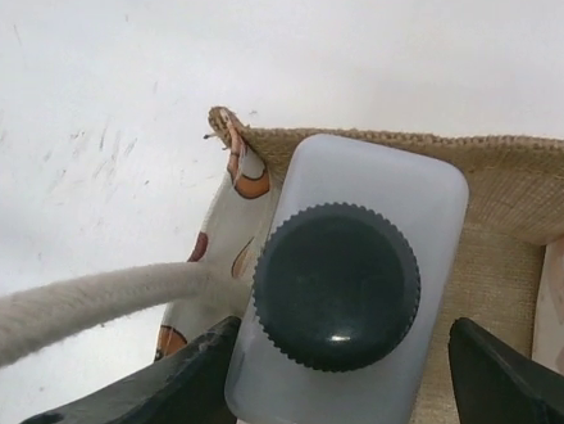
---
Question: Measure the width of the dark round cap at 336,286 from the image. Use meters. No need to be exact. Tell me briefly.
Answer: The width of the dark round cap at 336,286 is 0.03 m.

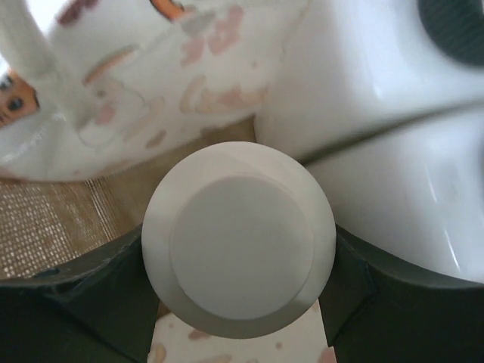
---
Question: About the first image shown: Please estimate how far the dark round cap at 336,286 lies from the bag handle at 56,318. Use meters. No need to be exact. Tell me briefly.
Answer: From the dark round cap at 336,286 to the bag handle at 56,318 it is 0.05 m.

